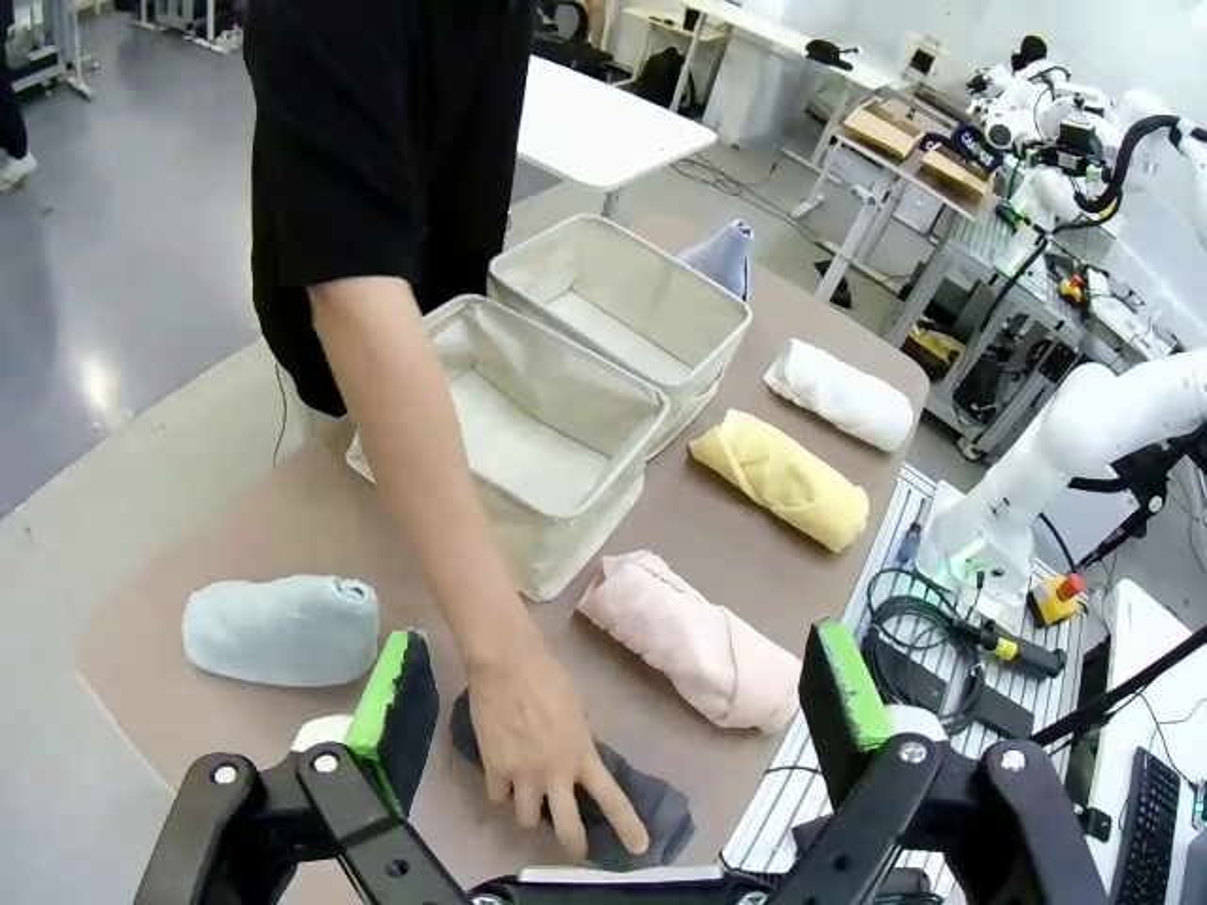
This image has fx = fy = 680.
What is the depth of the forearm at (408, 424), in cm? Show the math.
Actual size ≈ 28.4 cm
Endpoints: (351, 279), (497, 650)
Size in pixels = √((497 - 351)² + (650 - 279)²) = 399 px
Distance = focal length · actual size / size in pixels = 680 · 28.4 / 399 = 48.4 cm
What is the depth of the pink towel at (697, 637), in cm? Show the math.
Actual size ≈ 8.1 cm
Endpoints: (668, 677), (720, 607)
Size in pixels = √((720 - 668)² + (677 - 607)²) = 87 px
Distance = focal length · actual size / size in pixels = 680 · 8.1 / 87 = 63.3 cm
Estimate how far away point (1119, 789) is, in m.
0.732
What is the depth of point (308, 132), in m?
0.418
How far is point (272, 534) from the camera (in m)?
0.637
